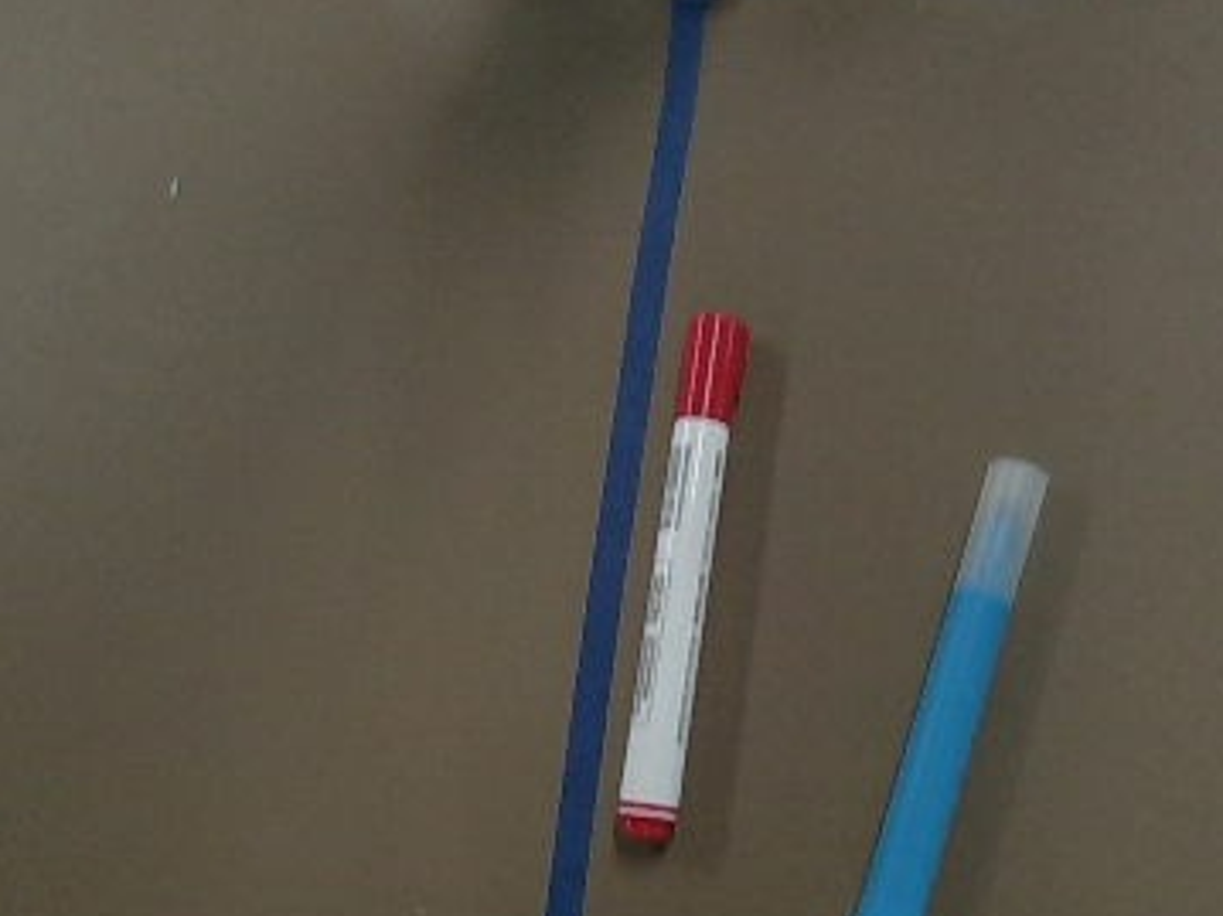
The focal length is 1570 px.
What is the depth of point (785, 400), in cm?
41.5
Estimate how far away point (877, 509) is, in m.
0.405
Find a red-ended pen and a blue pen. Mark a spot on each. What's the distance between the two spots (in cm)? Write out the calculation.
Red-ended pen: pixel (717, 345), depth ≈ 41.2 cm
Blue pen: pixel (965, 652), depth ≈ 38.5 cm
Offset in the image plane ≈ 10.1 cm
Depth offset = 41.2 − 38.5 = 2.7 cm
Total distance = √(offset in the image plane² + depth offset²) = √(10.1² + 2.7²) = 10.5 cm
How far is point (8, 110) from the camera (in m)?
0.492
